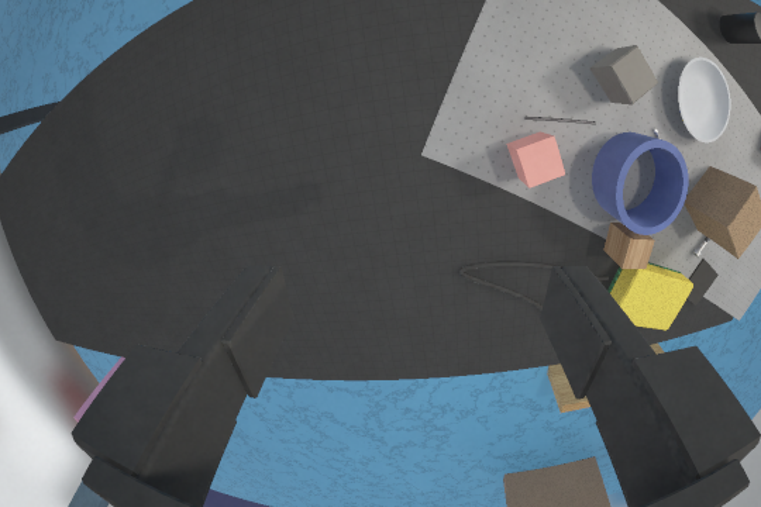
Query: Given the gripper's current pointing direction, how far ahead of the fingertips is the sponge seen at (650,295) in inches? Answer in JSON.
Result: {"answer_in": 6.7}
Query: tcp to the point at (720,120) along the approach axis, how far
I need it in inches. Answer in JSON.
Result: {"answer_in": 7.4}
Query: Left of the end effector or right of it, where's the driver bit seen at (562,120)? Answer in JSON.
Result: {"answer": "right"}
